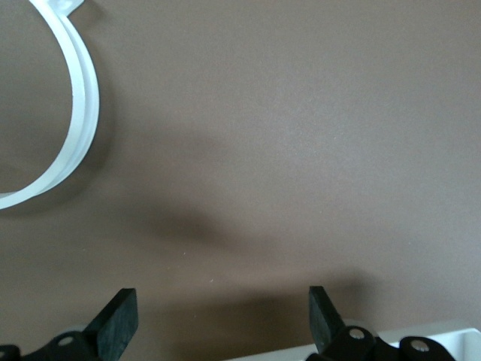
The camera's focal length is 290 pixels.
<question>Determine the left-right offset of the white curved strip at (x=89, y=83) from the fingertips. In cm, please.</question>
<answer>9.4 cm left</answer>
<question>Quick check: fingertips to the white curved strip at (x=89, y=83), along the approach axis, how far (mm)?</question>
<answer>42 mm</answer>
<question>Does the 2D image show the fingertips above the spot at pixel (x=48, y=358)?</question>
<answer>yes</answer>
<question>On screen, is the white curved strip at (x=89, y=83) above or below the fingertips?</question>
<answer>above</answer>
